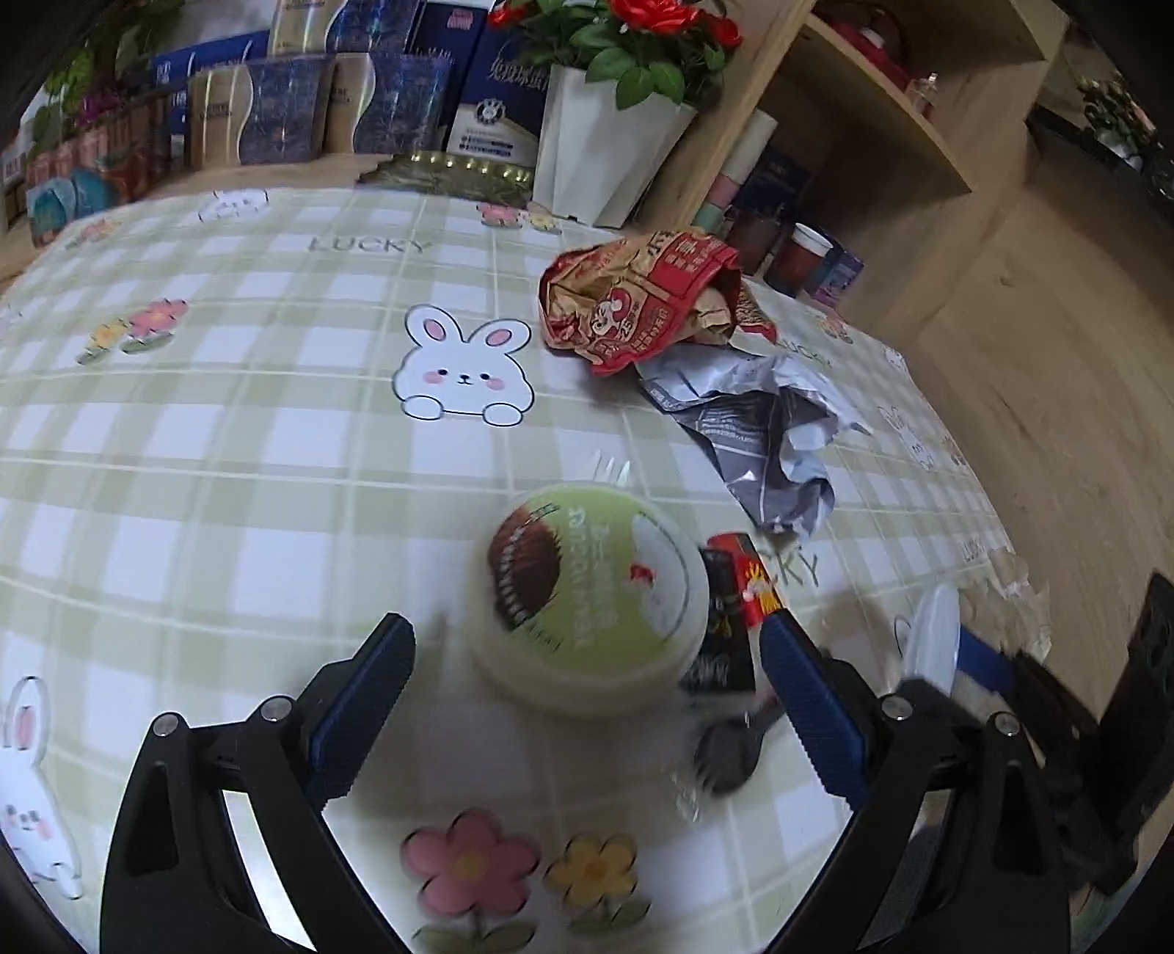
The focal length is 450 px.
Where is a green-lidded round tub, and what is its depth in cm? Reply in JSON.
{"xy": [595, 595], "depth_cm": 14.2}
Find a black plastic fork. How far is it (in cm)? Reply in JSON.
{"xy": [727, 749], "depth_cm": 14.4}
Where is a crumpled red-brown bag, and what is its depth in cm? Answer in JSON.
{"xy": [639, 294], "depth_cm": 18.8}
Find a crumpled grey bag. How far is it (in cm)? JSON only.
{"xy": [764, 426], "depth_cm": 22.1}
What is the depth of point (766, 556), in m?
0.218
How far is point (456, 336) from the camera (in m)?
0.234
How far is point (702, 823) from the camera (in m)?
0.128
